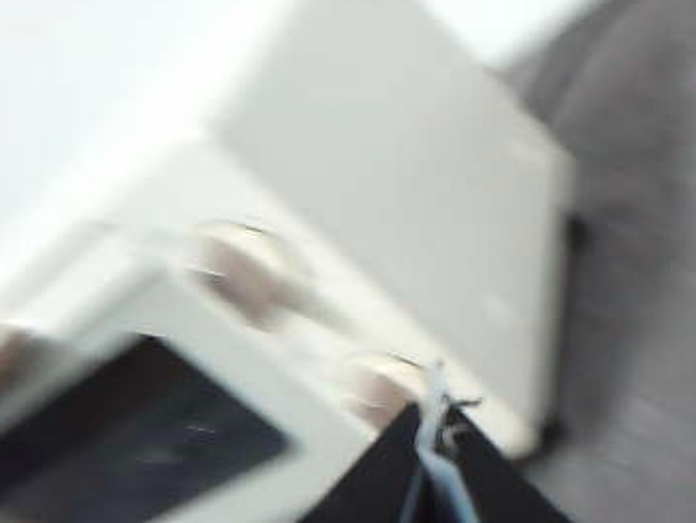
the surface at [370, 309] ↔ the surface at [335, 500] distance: 226 mm
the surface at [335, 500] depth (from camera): 97 mm
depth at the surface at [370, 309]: 323 mm
